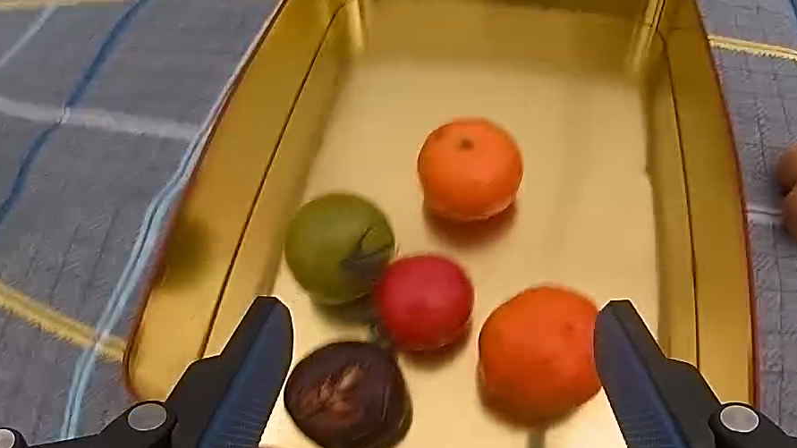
(1) For the dark brown fruit located at (346,393) to end up at the tangerine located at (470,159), does it shift right or left?
Solution: Right
(2) Is the tangerine too wide to fit between the fingers when they open to 0.081 m? Write 1 for yes and 0 for no.
Solution: 0
(3) Vertical direction only, in the image: which way is the dark brown fruit located at (346,393) from the tangerine, up or down?
Solution: Down
